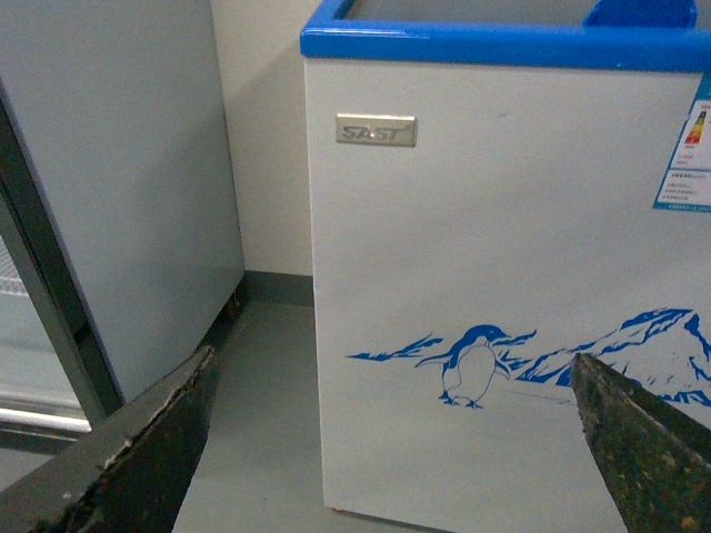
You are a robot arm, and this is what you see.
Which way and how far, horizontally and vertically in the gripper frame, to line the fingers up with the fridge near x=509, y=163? 123 millimeters right / 38 millimeters down
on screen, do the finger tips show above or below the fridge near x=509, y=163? below
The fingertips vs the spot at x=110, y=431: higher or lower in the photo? higher
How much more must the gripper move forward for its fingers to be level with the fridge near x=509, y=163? 294 millimeters
